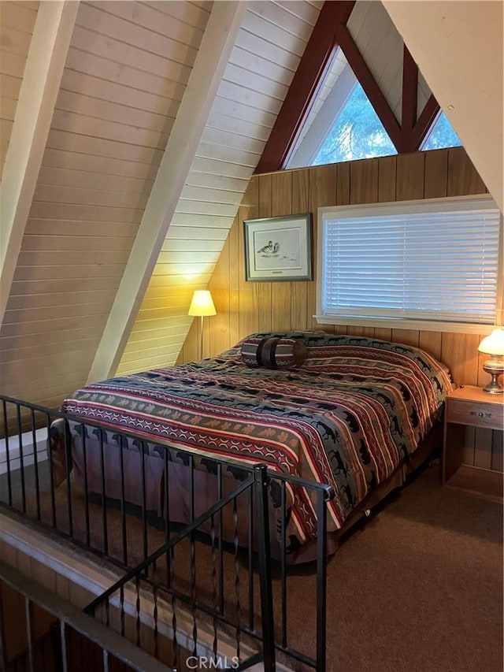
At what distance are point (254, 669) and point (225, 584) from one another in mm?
450

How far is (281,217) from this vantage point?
13.8ft

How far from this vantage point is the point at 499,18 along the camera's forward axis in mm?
735

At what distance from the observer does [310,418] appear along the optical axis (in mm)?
2367

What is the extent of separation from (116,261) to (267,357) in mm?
1287

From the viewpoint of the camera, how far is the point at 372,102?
367 cm

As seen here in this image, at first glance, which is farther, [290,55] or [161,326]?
[161,326]

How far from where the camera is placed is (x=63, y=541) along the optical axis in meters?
2.51

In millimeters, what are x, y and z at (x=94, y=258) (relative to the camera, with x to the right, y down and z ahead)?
(-1073, -527, 3570)

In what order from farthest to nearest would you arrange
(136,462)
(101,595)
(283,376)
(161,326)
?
(161,326) → (283,376) → (136,462) → (101,595)

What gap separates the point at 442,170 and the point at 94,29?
2.22 meters

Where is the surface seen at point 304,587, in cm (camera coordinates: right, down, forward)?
(21, 103, 214)

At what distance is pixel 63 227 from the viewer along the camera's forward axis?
3.23m

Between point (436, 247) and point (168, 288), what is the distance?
85.1 inches

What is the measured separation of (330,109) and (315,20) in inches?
23.4

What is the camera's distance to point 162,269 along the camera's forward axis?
421 centimetres

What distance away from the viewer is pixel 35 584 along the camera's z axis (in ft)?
4.44

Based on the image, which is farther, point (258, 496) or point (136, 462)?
point (136, 462)

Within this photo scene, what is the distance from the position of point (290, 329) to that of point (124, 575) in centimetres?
247

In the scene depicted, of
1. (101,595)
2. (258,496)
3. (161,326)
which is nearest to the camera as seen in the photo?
(258,496)

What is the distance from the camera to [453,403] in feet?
9.94

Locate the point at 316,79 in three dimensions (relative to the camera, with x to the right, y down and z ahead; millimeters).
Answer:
(476, -1877, 3832)

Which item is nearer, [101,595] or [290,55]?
[101,595]
